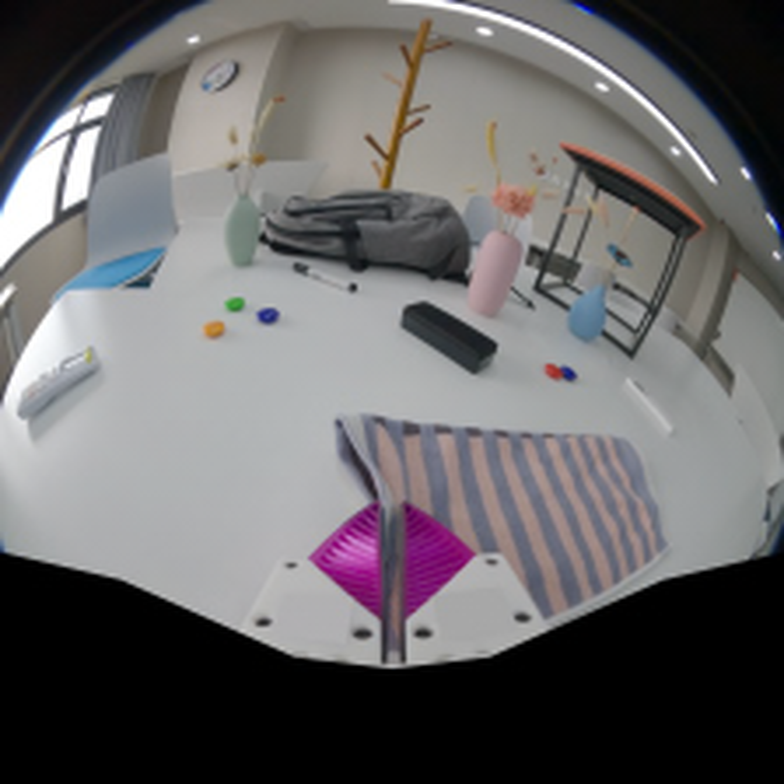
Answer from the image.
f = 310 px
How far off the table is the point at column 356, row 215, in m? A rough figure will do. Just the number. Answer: 0.10
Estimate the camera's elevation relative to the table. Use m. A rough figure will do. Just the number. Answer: 0.20
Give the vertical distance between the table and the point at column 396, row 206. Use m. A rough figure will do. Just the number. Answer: 0.13
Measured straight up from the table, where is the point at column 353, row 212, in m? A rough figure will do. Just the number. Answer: 0.11
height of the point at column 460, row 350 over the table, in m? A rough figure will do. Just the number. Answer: 0.02
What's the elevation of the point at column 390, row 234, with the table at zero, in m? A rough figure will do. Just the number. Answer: 0.08
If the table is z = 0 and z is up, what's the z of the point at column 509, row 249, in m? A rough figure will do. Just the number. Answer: 0.13
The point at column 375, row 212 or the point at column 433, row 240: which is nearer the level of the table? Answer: point at column 433, row 240
